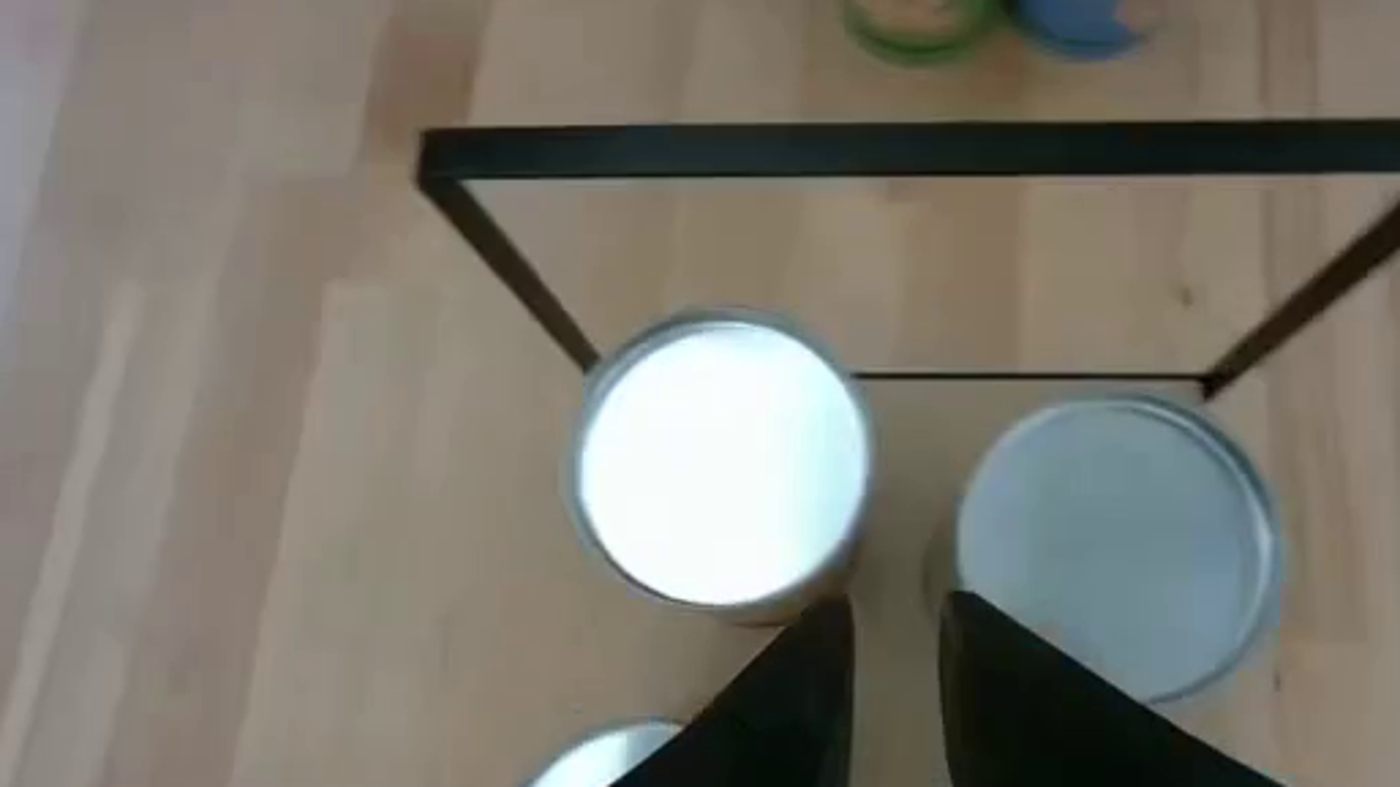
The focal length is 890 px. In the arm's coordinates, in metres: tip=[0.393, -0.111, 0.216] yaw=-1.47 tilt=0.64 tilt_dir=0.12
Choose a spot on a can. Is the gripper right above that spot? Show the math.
Can: at (725, 434)
Spot straight below the gripper: (849, 698)
Error right in the picture ≈ -0.030 m
Error up in the picture ≈ 0.050 m
Picture right, in the arm's axes = (cos(yaw), sin(yaw)) = (cos(-1.47), sin(-1.47)) = (0.101, -0.995)
Picture up, in the arm's axes = (-sin(yaw), cos(yaw)) = (0.995, 0.101)
Move = error right · picture right + error up · picture up = -0.030 · (0.101, -0.995) + 0.050 · (0.995, 0.101) = (0.047, 0.035) m
Goal = tip + move = (0.393, -0.111) + (0.047, 0.035) = (0.440, -0.076) m
Length of the move = √(0.047² + 0.035²) = 0.059 m
Lined up (within 0.02 m)? 0.059 ≥ 0.02, so no
